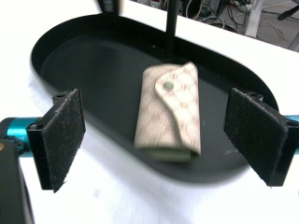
Query: Any idea how far the beige patterned pouch at (x=171, y=112) is from the black oval tray at (x=95, y=60)?
(A) 27.7 centimetres
(B) 15.2 centimetres
Result: (B)
Query: Is the black oval tray at (x=95, y=60) at a shallower depth than the beige patterned pouch at (x=171, y=112)?
(A) No
(B) Yes
Result: (A)
Query: Depth reading at the point at (x=263, y=49)?
(A) 18.2 centimetres
(B) 32.5 centimetres
Result: (B)
Query: What distance is the point at (x=58, y=149) from the camera at?
(A) 8.0 centimetres
(B) 3.8 centimetres
Result: (A)
